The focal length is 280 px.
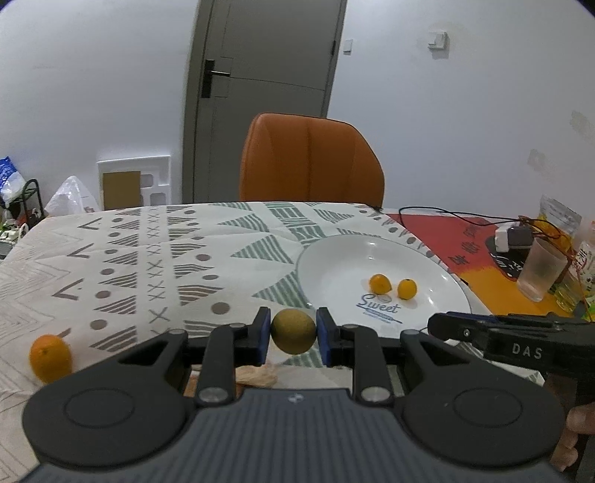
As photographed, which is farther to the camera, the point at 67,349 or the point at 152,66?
the point at 152,66

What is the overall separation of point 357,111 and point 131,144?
1297 mm

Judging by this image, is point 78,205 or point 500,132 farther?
point 78,205

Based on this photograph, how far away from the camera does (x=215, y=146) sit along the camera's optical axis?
1515 mm

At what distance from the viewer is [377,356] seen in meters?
0.079

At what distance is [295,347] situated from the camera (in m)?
0.128

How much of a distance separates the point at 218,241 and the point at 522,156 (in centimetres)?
88.5

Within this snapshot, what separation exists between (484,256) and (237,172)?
4.822ft

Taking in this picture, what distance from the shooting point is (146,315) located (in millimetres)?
229

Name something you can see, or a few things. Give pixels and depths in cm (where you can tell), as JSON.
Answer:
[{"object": "white plate", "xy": [334, 260], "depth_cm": 33.9}, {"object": "orange chair", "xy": [310, 159], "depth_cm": 80.0}, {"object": "frosted cup", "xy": [541, 273]}, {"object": "round brownish-green fruit", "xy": [293, 331], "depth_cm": 12.8}]

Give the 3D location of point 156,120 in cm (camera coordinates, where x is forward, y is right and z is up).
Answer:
(130.3, -78.1, 71.8)

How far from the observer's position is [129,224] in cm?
37.4

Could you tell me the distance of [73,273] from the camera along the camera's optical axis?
25.8 cm

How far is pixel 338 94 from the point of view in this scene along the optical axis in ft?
4.936

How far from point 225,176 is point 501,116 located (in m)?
1.485

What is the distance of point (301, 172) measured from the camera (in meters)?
0.787

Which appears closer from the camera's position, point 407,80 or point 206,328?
point 206,328

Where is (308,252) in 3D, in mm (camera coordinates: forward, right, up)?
(316, 15, -5)
